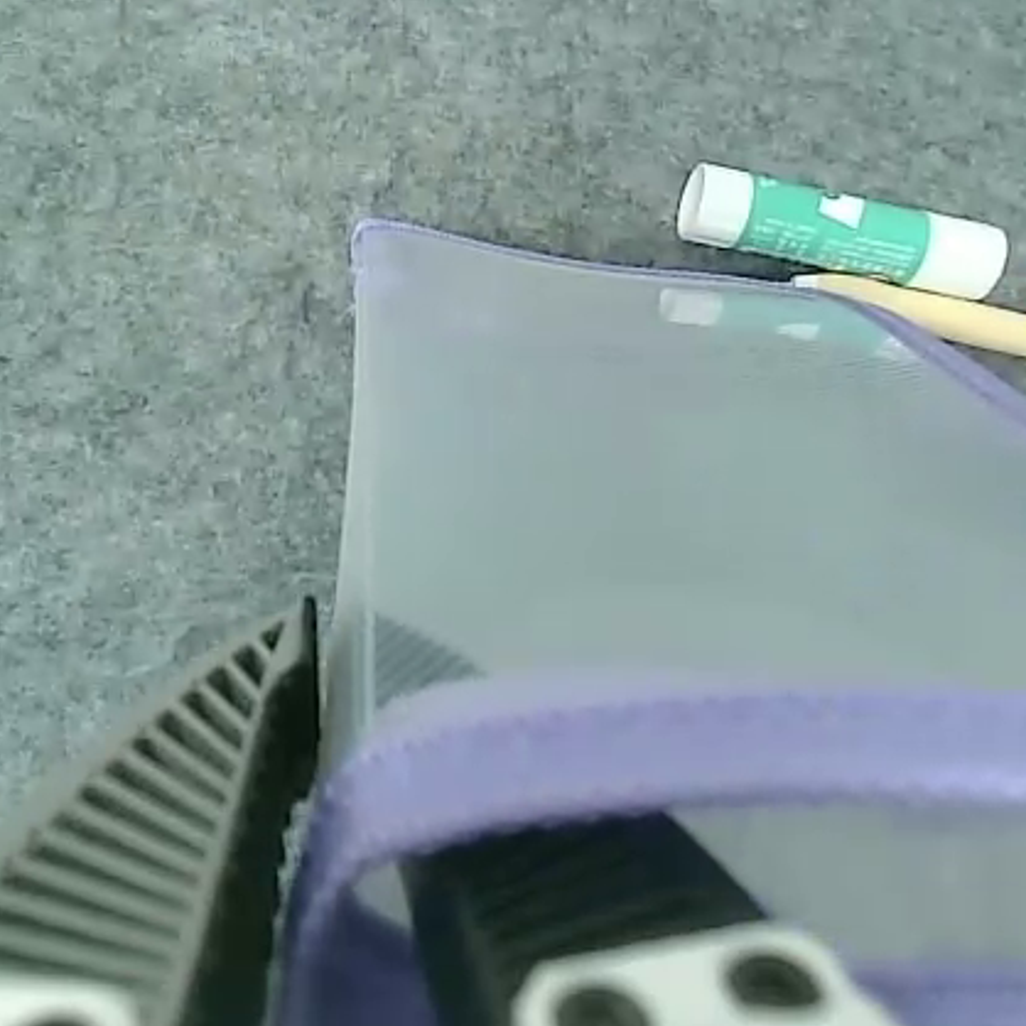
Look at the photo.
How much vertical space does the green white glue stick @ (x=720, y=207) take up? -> I'd say 0.017 m.
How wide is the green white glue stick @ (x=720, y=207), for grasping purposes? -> 0.019 m, roughly.
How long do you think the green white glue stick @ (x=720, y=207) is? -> 0.084 m or so.
